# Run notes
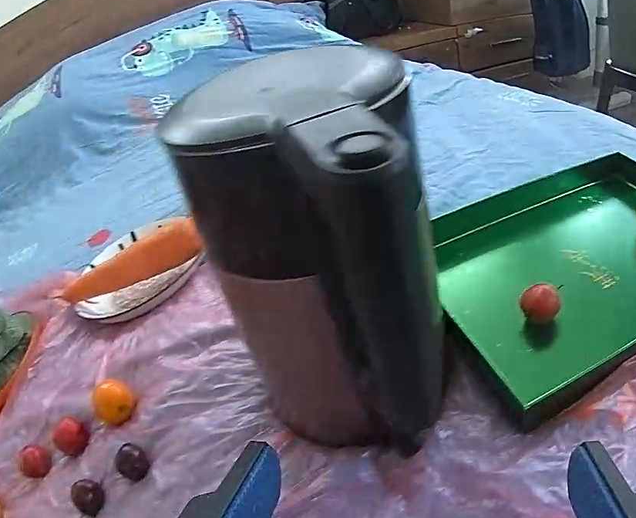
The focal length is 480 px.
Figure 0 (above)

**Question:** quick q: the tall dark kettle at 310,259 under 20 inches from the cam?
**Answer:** Yes.

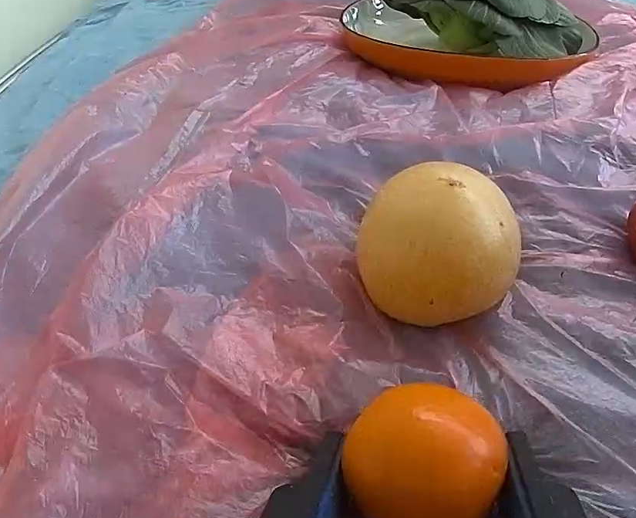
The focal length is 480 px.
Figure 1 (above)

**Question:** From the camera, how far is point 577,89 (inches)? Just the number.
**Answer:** 8.1

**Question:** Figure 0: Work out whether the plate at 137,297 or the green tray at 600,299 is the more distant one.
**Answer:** plate

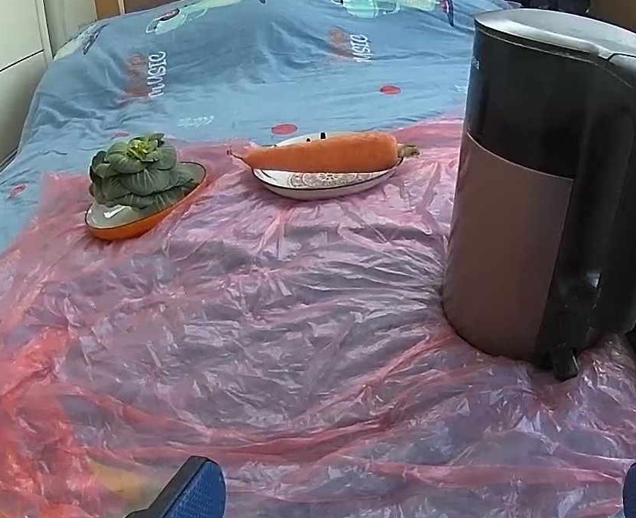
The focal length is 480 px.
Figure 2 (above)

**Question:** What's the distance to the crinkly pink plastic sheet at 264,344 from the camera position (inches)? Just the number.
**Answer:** 14.4

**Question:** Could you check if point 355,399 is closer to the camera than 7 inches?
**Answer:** No.

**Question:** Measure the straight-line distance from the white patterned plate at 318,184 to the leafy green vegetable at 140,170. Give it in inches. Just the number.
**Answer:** 8.8

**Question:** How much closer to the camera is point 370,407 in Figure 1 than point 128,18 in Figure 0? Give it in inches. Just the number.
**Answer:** 53.6

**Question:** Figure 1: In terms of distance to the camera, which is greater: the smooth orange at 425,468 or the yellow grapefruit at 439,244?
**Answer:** yellow grapefruit

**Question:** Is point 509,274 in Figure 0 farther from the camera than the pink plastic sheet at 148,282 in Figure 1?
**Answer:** Yes.

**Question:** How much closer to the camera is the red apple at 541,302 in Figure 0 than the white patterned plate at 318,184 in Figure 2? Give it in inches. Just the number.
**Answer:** 8.5

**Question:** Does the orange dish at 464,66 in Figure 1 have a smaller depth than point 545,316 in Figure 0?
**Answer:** Yes.

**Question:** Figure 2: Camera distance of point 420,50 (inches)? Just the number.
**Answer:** 45.5

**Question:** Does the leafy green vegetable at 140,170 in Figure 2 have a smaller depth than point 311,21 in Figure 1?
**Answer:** No.

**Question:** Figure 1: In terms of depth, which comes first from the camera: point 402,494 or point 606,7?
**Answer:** point 402,494

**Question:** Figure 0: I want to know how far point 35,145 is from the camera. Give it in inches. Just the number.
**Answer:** 39.9

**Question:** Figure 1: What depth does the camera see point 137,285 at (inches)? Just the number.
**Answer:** 5.4

